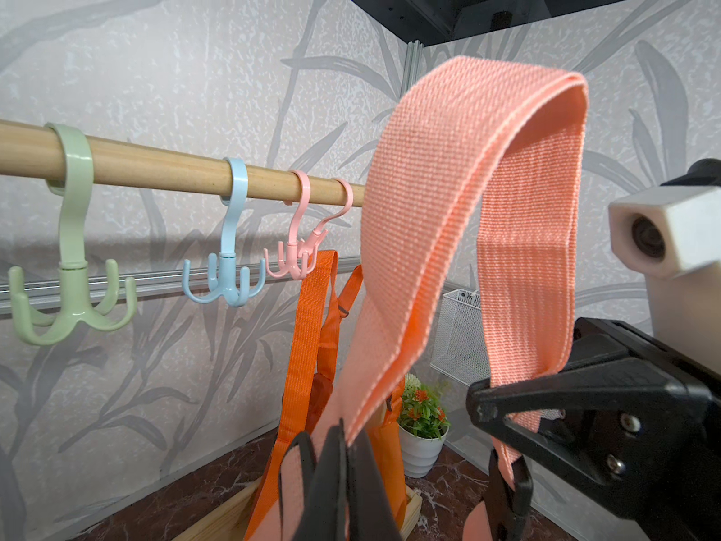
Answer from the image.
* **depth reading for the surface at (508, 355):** 15.5 centimeters
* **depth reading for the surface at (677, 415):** 12.8 centimeters
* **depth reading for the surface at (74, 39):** 37.2 centimeters
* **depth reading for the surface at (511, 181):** 14.3 centimeters
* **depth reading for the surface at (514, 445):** 15.3 centimeters
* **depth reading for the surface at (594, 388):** 13.7 centimeters
